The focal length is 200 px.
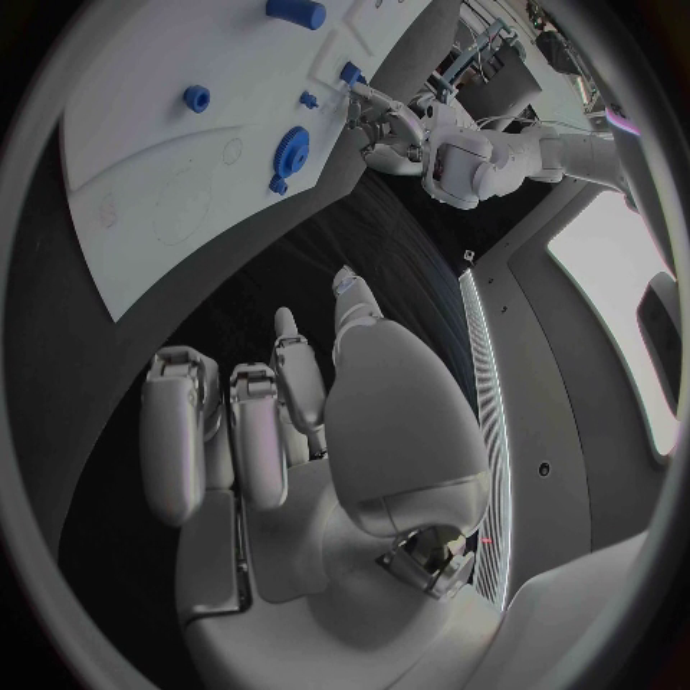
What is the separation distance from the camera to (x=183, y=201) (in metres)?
0.115

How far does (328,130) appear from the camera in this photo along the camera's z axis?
23.9 cm

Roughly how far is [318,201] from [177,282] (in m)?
0.407

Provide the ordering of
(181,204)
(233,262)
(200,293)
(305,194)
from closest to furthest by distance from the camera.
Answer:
1. (181,204)
2. (200,293)
3. (233,262)
4. (305,194)

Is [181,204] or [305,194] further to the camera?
[305,194]

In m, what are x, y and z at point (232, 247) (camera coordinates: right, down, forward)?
(-0.163, -0.116, 0.252)

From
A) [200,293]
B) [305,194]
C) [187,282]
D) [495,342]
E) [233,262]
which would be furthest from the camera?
[495,342]

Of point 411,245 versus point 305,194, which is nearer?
point 305,194

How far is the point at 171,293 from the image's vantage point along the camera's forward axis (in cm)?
17.4

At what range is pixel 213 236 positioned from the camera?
7.17 inches

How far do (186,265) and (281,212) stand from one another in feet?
0.678

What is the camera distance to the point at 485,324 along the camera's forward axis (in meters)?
1.826

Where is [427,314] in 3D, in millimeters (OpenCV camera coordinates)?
(722, -200, 1495)

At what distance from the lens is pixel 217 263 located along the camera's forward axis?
239mm

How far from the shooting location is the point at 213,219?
0.545 ft

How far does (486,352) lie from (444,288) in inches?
30.18

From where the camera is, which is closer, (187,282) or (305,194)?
(187,282)

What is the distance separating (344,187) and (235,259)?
18.95 inches

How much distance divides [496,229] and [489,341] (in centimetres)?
158.0

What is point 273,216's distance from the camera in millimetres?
312

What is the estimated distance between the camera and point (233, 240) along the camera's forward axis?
0.244 m

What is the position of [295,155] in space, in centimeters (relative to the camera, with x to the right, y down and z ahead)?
(-5.5, -18.5, 19.2)

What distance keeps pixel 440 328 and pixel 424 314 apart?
0.762 feet
